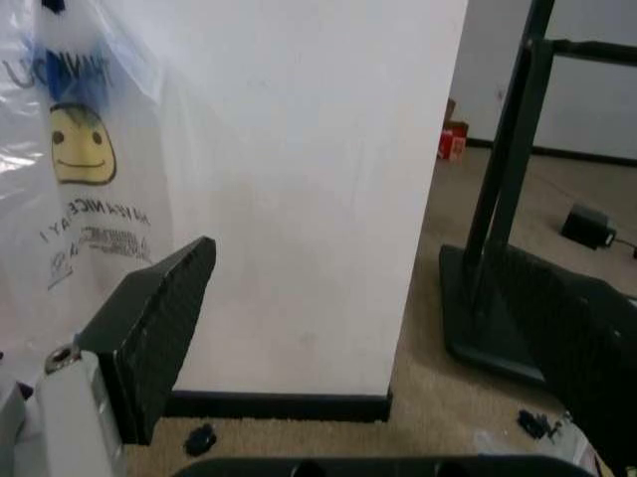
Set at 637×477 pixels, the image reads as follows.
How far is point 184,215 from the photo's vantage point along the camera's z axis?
0.50 m

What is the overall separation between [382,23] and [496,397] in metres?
0.70

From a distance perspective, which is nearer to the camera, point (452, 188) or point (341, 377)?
point (341, 377)

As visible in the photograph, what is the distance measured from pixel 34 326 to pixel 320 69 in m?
0.48

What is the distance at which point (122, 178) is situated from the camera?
1.480 ft

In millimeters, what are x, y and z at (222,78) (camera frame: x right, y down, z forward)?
(-126, -167, 440)

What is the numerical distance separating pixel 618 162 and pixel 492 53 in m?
1.59

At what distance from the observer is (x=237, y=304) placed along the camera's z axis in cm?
56.8

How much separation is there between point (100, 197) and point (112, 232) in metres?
0.04

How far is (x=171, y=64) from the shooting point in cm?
42.9

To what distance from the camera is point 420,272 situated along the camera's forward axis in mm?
1159

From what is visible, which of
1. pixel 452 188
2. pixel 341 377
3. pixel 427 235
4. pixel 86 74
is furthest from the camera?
pixel 452 188

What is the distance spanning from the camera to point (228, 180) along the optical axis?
1.606 ft

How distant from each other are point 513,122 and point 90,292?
1048 millimetres

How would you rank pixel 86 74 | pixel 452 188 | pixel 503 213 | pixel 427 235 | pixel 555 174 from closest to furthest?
pixel 86 74, pixel 503 213, pixel 427 235, pixel 452 188, pixel 555 174

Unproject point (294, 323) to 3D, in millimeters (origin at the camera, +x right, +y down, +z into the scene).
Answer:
(-38, 113, 592)

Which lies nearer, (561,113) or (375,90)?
(375,90)

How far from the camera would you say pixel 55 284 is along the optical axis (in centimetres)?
46.3

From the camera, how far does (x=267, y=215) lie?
0.51m

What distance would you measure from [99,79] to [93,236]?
190 mm

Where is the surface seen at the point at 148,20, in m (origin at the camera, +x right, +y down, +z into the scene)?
(-0.213, -0.212, 0.411)

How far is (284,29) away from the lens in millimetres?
426
